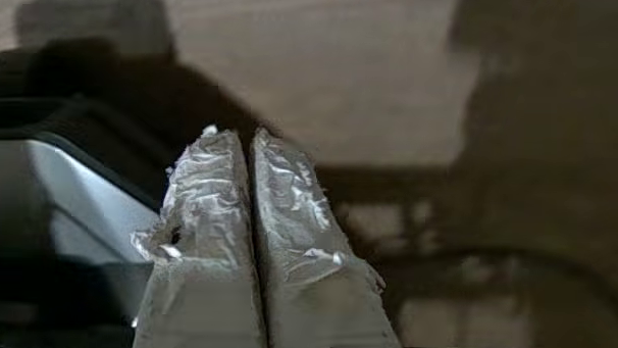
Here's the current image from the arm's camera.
<question>How far is the spot at pixel (72, 48) from where the picture was taken (m)? Leave out the unit.</question>
<answer>0.637</answer>
<question>Checking: how far is the spot at pixel (330, 174) from the spot at pixel (69, 205) (m)? Leave out the unit.</question>
<answer>0.315</answer>
<question>which is deeper the spot at pixel (486, 51) or the spot at pixel (69, 205)</question>
<answer>spot at pixel (486, 51)</answer>
<question>Say the depth of the spot at pixel (330, 174). In m, please. Leave out the unit.</question>
<answer>0.683</answer>
<question>Does the spot at pixel (5, 238) fall at a range of less than 0.18 m from the camera?</question>
<answer>no</answer>
